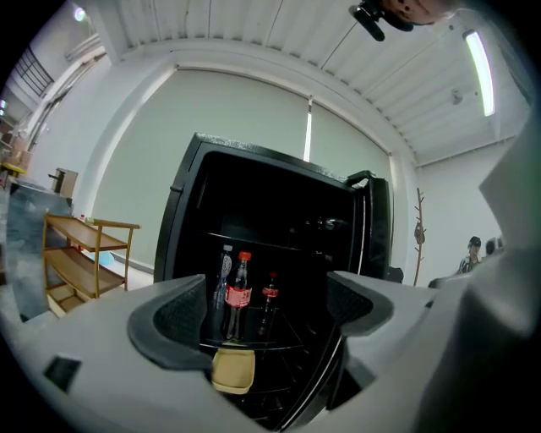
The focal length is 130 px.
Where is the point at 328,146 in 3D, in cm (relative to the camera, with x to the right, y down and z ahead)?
(66.9, -78.2, 129.2)

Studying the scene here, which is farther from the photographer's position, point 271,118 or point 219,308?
point 271,118

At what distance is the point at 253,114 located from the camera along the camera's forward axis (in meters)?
1.062

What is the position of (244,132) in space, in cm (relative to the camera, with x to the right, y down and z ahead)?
(-22.7, -73.9, 101.7)

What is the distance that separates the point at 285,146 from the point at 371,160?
146.7cm

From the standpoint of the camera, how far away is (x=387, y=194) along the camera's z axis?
0.207 meters

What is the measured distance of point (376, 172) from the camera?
156.1cm

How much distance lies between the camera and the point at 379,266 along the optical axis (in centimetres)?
18.5

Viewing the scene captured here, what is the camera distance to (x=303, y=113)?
4.117ft

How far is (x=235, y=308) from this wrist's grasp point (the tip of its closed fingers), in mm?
233

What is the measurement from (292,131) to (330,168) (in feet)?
1.826

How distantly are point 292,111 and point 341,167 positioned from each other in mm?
856

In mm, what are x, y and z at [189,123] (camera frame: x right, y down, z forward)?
(-705, -799, 872)

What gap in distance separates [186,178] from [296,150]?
3.950 ft

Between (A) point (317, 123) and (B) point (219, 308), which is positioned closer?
(B) point (219, 308)

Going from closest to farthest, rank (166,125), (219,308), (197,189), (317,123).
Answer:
(197,189) → (219,308) → (166,125) → (317,123)

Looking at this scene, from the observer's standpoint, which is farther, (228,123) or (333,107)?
(333,107)

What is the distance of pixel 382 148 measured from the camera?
1.704 meters

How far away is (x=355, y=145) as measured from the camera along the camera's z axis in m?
1.461

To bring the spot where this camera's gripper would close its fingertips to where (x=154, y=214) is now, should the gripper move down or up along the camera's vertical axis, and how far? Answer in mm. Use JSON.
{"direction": "up", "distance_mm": 56}

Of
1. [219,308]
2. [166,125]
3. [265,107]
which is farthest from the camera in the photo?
[265,107]

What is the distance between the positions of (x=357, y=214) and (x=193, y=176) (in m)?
0.324

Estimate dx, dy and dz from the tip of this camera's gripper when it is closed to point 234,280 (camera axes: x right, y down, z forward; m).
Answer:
(-0.089, 0.097, 0.157)

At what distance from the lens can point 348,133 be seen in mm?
1449

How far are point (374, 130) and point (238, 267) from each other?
2.612 meters

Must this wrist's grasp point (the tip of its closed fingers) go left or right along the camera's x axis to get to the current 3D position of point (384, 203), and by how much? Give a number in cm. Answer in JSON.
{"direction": "right", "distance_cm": 22.0}

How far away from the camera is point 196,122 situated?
891 mm
